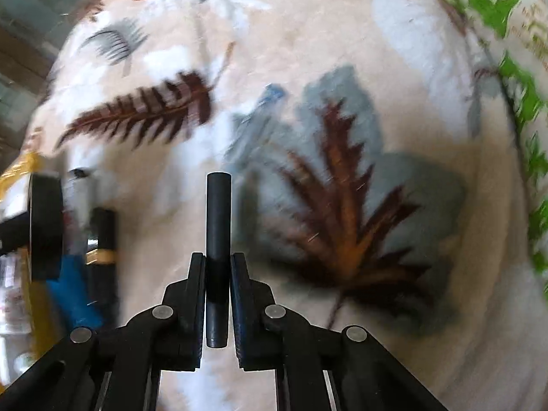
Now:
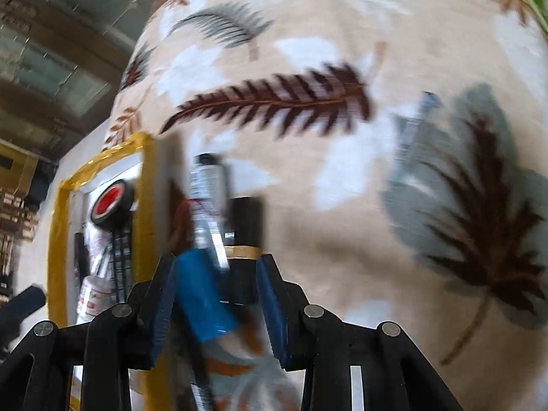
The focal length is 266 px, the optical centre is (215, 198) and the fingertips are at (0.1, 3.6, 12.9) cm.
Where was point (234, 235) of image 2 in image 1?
[97, 242]
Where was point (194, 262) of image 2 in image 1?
[66, 268]
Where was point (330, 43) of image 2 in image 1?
[185, 52]
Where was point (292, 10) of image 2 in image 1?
[165, 23]
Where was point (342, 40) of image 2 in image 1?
[195, 47]
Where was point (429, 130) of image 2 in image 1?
[265, 125]
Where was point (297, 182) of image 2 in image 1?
[143, 190]
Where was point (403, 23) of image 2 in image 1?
[261, 19]
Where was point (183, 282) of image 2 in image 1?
[56, 288]
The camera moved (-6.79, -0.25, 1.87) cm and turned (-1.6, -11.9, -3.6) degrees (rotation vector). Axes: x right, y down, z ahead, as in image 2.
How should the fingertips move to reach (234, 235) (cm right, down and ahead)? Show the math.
Same point in image 1: (97, 242)
Lens distortion: too large to triangulate
Depth by eye ≈ 18.3 cm
Right of the camera = (x − centre x) × depth ÷ focal length = (234 − 215) × 18.3 ÷ 266 = 1.3 cm
Down from the camera = (y − centre y) × depth ÷ focal length = (235 − 198) × 18.3 ÷ 266 = 2.5 cm
Offset = (right, down, depth) − fingertips = (1.3, 2.5, 18.3) − (0.1, 3.6, 12.9) = (1.2, -1.1, 5.4) cm
Between the fingers? no
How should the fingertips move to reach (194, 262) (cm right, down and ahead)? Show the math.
Same point in image 1: (66, 268)
Lens distortion: too large to triangulate
Depth by eye ≈ 18.9 cm
Right of the camera = (x − centre x) × depth ÷ focal length = (194 − 215) × 18.9 ÷ 266 = -1.5 cm
Down from the camera = (y − centre y) × depth ÷ focal length = (262 − 198) × 18.9 ÷ 266 = 4.5 cm
Offset = (right, down, depth) − fingertips = (-1.5, 4.5, 18.9) − (0.1, 3.6, 12.9) = (-1.6, 0.9, 6.0) cm
Between the fingers? no
